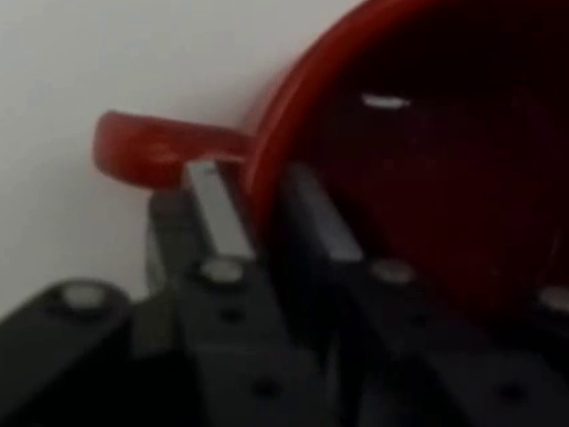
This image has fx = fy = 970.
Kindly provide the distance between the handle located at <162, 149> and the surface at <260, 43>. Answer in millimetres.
approx 53 millimetres

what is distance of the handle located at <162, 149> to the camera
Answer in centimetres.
Around 18.9 centimetres.

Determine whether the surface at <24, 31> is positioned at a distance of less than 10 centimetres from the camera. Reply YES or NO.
NO

